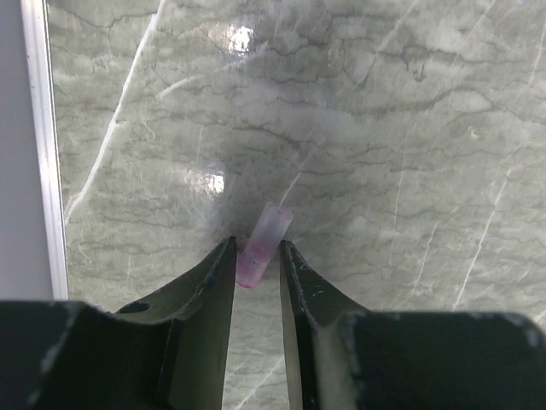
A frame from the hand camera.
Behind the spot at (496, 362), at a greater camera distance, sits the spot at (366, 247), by 0.12 meters.
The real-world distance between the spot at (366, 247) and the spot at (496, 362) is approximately 0.12 meters.
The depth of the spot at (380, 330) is 0.03 meters.
